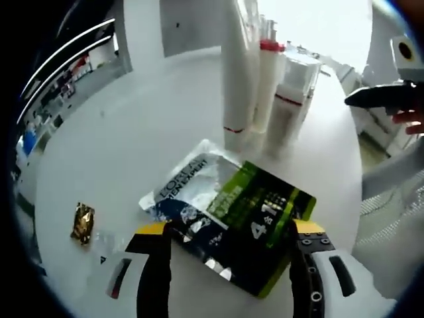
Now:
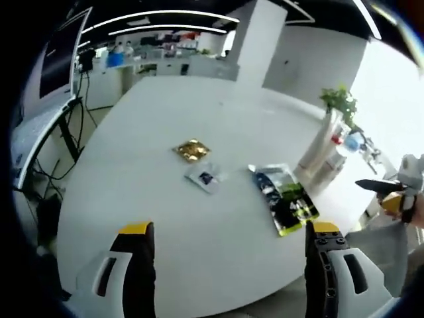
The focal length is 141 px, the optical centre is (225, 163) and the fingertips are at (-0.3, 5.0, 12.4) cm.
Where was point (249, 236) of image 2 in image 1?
out of view
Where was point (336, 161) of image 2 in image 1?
[302, 82]
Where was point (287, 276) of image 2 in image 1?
out of view
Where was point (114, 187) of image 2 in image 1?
out of view
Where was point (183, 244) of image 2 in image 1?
out of view
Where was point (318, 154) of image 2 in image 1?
[252, 92]
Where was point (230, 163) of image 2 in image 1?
[122, 216]
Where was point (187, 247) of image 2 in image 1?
out of view
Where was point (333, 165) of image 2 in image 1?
[297, 96]
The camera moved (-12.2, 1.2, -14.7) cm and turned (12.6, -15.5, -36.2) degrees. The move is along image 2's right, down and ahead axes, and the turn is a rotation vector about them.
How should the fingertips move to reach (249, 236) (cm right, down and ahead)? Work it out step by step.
In image 1: out of view, so can't triangulate
Estimated depth: about 18.8 cm
Right of the camera: about 3.7 cm
Down from the camera: about 11.0 cm
Offset = (right, down, depth) - fingertips = (3.7, 11.0, 18.8) - (-0.3, 5.0, 12.4) = (4.0, 6.0, 6.4) cm
Would the fingertips close on that exact spot? no
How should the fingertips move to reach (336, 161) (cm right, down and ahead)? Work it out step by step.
In image 1: (302, 82)
Lens distortion: too large to triangulate
Estimated depth: about 21.8 cm
Right of the camera: about 22.6 cm
Down from the camera: about -0.2 cm
Offset = (right, down, depth) - fingertips = (22.6, -0.2, 21.8) - (-0.3, 5.0, 12.4) = (22.9, -5.2, 9.4) cm
Would the fingertips close on that exact spot? no
